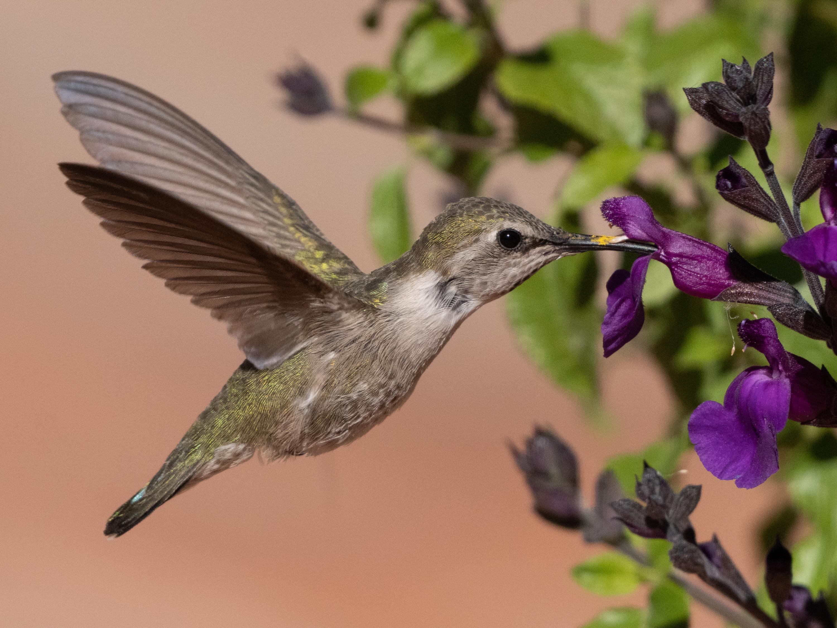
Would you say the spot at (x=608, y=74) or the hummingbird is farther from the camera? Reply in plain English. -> In this photo, of the spot at (x=608, y=74) and the hummingbird, the more distant one is the spot at (x=608, y=74).
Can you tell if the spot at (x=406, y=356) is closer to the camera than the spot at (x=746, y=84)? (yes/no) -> no
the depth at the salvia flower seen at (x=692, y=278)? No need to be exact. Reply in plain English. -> In camera coordinates, the salvia flower seen at (x=692, y=278) has a depth of 16 cm.
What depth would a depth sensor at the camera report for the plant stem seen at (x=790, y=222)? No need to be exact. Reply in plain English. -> The estimated depth of the plant stem seen at (x=790, y=222) from the camera is 15 cm.
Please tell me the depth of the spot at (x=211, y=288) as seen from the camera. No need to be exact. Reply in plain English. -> The spot at (x=211, y=288) has a depth from the camera of 18 cm.
